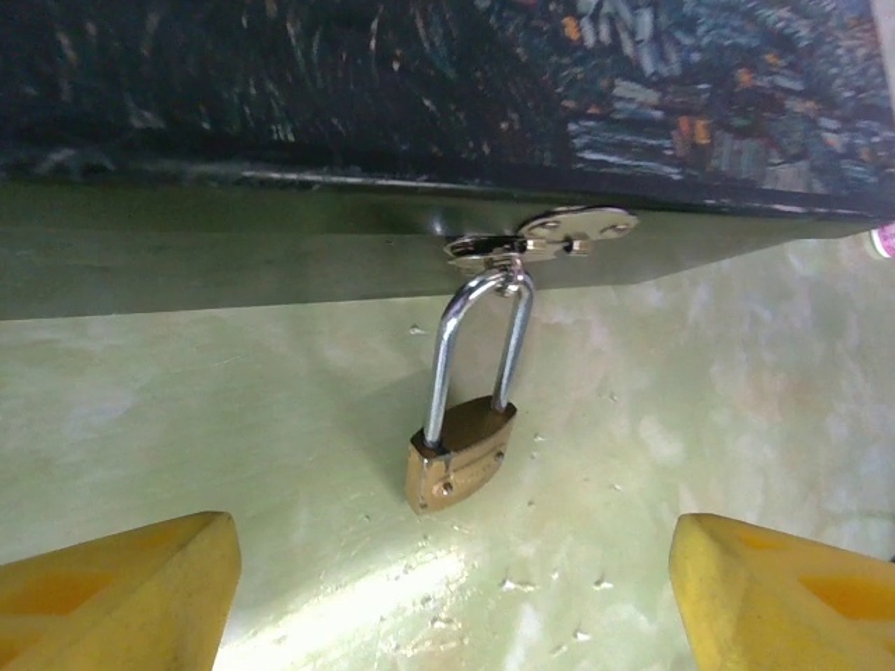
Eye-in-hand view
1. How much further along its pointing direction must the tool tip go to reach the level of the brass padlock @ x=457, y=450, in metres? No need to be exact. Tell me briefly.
0.03 metres in the pointing direction.
